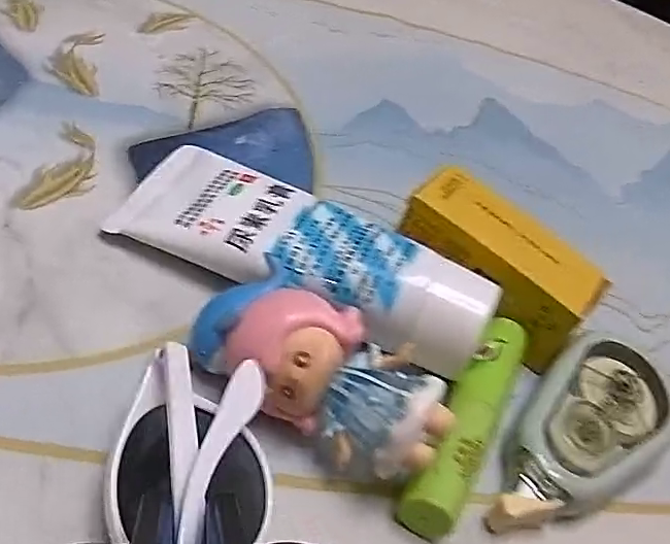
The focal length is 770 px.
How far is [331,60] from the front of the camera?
365 millimetres

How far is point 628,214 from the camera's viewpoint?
14.04 inches

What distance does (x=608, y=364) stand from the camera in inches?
10.23

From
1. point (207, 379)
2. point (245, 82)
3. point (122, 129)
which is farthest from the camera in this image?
point (245, 82)

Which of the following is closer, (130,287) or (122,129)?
(130,287)

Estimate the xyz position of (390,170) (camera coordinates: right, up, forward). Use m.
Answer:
(0.023, 0.041, 0.315)

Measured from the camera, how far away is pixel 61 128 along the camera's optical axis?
0.890 feet

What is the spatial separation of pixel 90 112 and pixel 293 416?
0.153 meters

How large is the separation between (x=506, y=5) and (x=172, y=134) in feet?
1.001

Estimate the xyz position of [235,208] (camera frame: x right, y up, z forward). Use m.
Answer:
(-0.031, 0.020, 0.241)

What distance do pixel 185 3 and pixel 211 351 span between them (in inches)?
8.92

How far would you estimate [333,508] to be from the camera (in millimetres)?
199

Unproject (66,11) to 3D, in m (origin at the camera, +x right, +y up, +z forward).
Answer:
(-0.121, 0.124, 0.331)

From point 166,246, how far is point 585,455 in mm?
144

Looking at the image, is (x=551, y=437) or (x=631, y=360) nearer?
(x=551, y=437)

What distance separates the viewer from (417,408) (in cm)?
18.8

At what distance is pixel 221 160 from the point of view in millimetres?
265

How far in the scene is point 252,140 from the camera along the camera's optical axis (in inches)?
11.80

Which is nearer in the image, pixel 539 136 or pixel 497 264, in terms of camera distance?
pixel 497 264

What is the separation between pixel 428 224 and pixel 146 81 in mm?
135

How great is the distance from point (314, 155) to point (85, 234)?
0.104 metres

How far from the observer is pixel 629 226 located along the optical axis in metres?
0.350

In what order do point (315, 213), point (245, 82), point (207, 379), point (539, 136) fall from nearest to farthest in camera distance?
point (207, 379)
point (315, 213)
point (245, 82)
point (539, 136)
